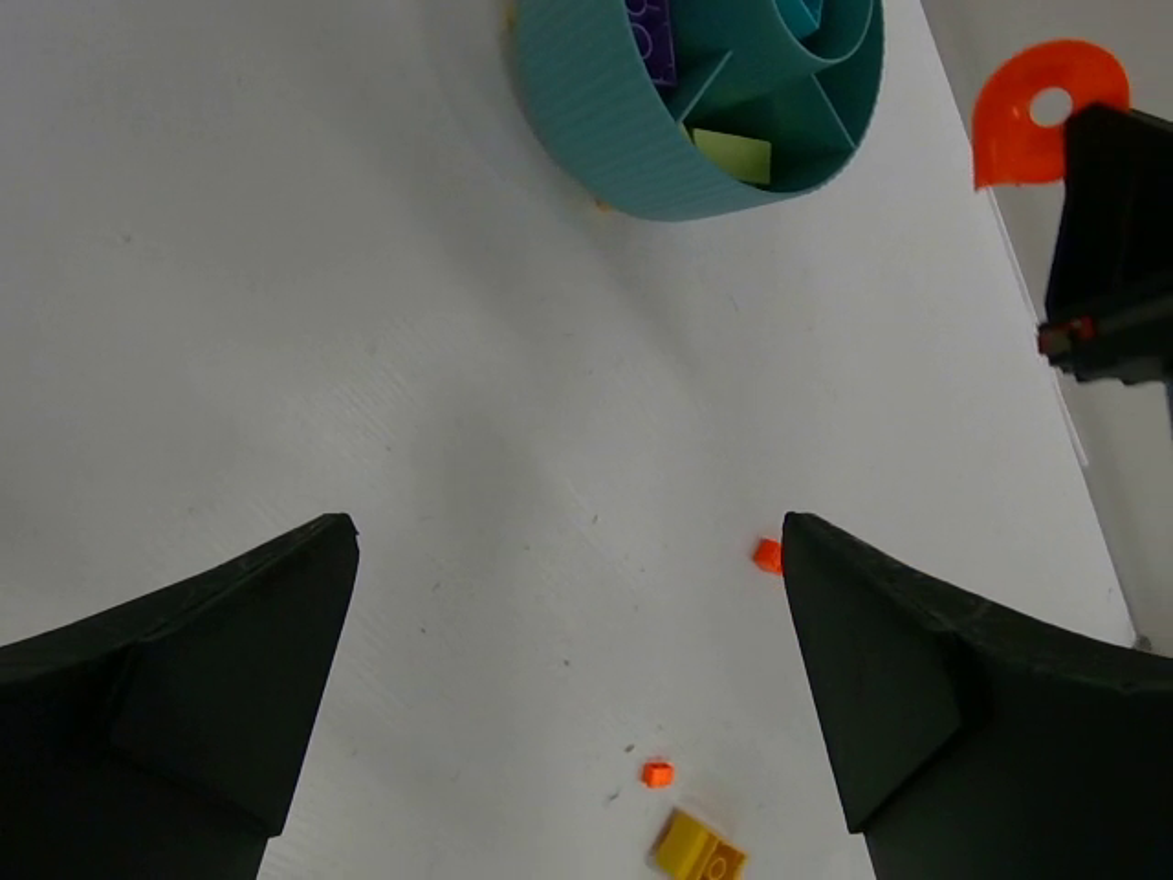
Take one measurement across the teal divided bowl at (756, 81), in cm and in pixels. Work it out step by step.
Actual span: about 15.5 cm
Edge pixels: (526, 110), (871, 110)
Apparent span = 871 - 526 = 345 px
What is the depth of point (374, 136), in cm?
28.7
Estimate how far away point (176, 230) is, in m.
0.251
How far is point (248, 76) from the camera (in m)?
0.260
